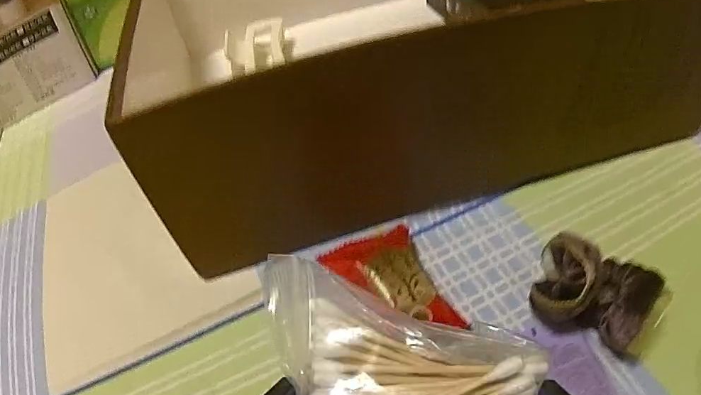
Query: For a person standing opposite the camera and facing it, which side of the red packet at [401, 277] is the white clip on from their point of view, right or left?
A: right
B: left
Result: A
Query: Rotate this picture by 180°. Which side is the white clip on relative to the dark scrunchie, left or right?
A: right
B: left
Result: A
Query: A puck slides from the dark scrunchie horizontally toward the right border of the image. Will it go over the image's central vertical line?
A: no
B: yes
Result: A
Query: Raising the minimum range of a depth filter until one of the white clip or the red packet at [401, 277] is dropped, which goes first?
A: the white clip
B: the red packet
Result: B
